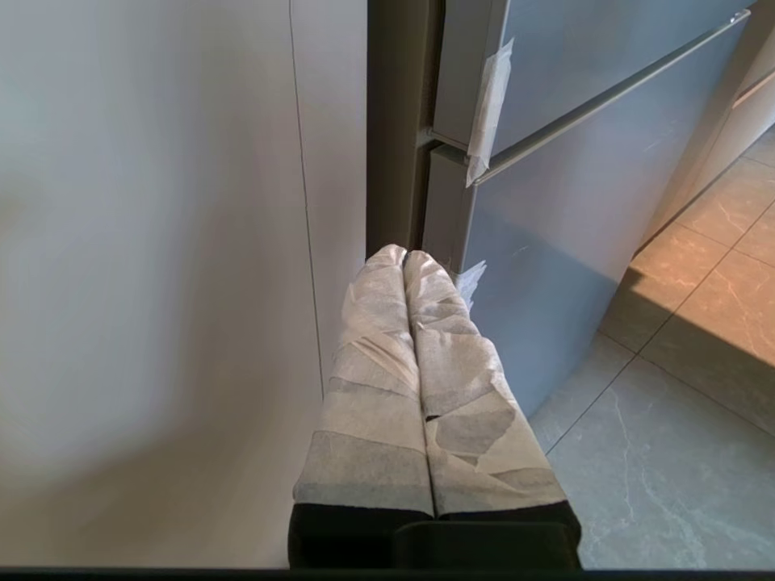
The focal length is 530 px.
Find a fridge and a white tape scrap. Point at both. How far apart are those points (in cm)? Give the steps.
Fridge: pixel (537, 95), depth ≈ 43.5 cm
White tape scrap: pixel (497, 63), depth ≈ 36.1 cm
Gap across the image ≈ 5.4 cm
Depth gap = 43.5 - 36.1 = 7.4 cm
Straight-line distance = √(gap across the image² + depth gap²) = √(5.4² + 7.4²) = 9.2 cm
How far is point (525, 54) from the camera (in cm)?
38.8
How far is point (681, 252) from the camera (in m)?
1.554
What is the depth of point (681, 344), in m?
1.313
